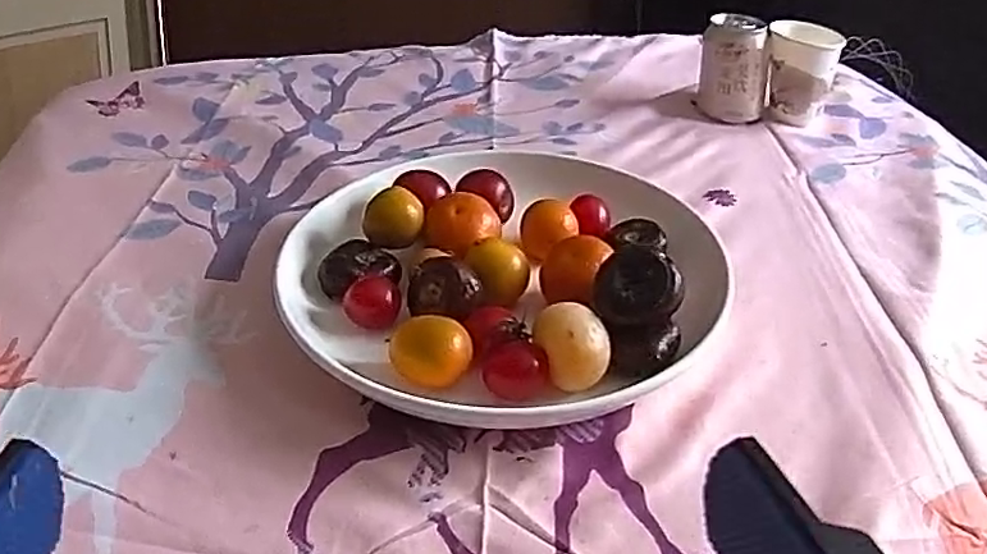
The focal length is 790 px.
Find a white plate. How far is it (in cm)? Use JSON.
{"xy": [702, 256], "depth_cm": 43.4}
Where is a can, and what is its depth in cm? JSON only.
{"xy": [730, 47], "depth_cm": 64.0}
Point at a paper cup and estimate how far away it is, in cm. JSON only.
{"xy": [802, 54], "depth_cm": 62.0}
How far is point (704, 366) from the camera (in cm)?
39.6
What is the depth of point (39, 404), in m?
0.391
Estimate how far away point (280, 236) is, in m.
0.539
